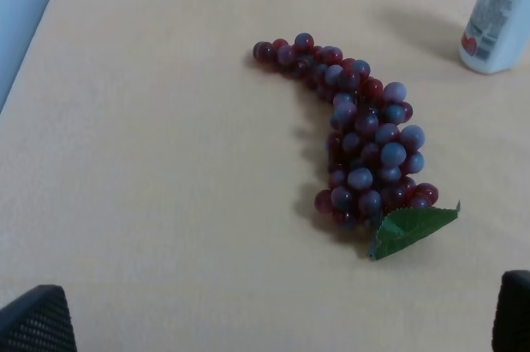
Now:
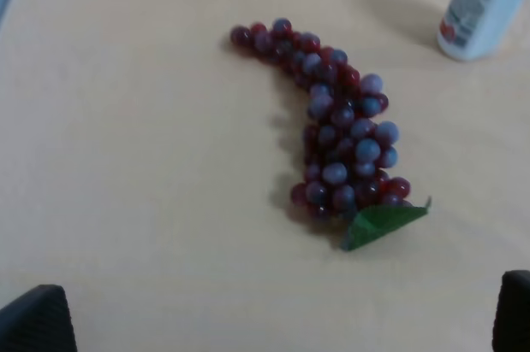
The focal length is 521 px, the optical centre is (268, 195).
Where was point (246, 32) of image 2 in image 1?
[268, 46]
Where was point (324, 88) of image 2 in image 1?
[347, 97]
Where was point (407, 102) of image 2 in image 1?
[430, 113]
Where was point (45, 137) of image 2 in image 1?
[71, 149]
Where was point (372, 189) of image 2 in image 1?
[399, 194]
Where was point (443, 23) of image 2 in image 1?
[465, 36]
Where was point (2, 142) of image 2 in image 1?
[29, 154]
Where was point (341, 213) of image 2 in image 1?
[367, 219]
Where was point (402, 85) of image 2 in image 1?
[425, 97]
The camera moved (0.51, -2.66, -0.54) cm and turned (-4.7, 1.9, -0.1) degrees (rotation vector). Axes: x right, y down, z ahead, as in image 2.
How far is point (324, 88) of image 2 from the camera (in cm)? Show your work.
In image 1: (347, 97)
Lens distortion: small
Without the rotation = (347, 97) rotated by (4.7, -1.9, 0.1) degrees = (331, 53)
Shift in y = 53 - 88 = -35 px
Pixels from centre = 53 - 195 = -142 px
Depth = (focal length * move down - pixels from centre * move ahead) / shift = (521 * (-2.66) - (-142) * (-0.54)) / (-35) = (-1385.86 - 76.68) / (-35) = -1462.54 / (-35) = 41.8 cm
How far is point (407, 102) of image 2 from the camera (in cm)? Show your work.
In image 1: (430, 113)
Lens distortion: small
Without the rotation = (430, 113) rotated by (4.7, -1.9, 0.1) degrees = (414, 70)
Shift in y = 70 - 102 = -32 px
Pixels from centre = 70 - 195 = -125 px
Depth = (focal length * move down - pixels from centre * move ahead) / shift = (521 * (-2.66) - (-125) * (-0.54)) / (-32) = (-1385.86 - 67.5) / (-32) = -1453.36 / (-32) = 45.4 cm
